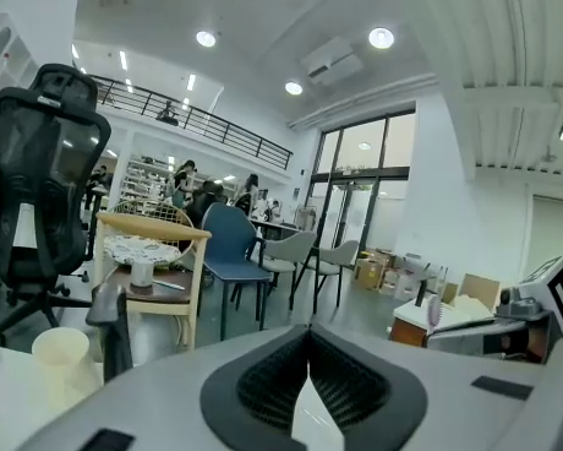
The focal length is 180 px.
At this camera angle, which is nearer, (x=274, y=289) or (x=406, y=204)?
(x=274, y=289)

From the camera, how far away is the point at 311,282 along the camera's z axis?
8.768ft

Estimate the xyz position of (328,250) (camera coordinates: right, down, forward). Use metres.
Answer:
(0.441, 0.237, 1.690)

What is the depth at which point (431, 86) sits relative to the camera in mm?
2947

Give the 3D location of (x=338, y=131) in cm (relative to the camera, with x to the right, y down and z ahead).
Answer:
(181.7, -313.1, 558.3)

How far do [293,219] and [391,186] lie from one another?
10.155ft

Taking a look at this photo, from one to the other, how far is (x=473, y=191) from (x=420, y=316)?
3242 mm

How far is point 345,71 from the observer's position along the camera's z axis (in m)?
3.955

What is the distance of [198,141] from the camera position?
5.079 meters

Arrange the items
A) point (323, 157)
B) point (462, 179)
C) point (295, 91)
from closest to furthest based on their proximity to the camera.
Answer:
point (462, 179) → point (295, 91) → point (323, 157)

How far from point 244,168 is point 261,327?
18.179 ft

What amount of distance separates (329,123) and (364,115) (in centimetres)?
115.9

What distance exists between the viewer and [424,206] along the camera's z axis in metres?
2.966

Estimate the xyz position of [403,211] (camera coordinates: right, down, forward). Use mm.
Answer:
(2474, -310, 3299)

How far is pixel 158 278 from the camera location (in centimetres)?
71.8

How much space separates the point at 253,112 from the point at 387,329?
6.938m

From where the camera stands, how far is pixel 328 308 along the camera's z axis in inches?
73.40

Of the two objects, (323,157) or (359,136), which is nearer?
(359,136)

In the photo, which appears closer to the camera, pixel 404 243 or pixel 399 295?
pixel 399 295

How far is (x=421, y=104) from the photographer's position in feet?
10.475

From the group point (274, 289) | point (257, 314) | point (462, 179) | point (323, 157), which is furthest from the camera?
point (323, 157)

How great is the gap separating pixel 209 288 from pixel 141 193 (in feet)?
15.761

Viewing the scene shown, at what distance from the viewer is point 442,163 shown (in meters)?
2.758
